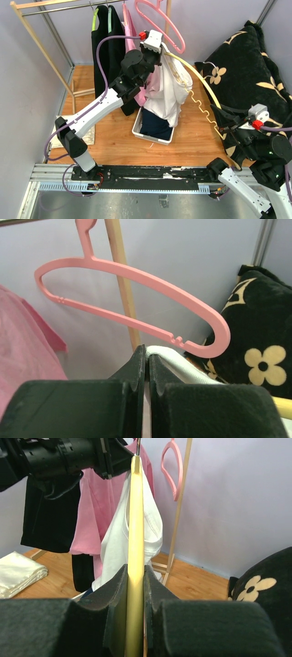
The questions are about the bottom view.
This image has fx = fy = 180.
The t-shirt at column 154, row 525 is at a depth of 17.5 centimetres.
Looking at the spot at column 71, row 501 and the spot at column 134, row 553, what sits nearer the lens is the spot at column 134, row 553.
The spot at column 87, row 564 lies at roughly 57.9 centimetres from the camera.
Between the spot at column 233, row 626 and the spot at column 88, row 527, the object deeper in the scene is the spot at column 88, row 527.
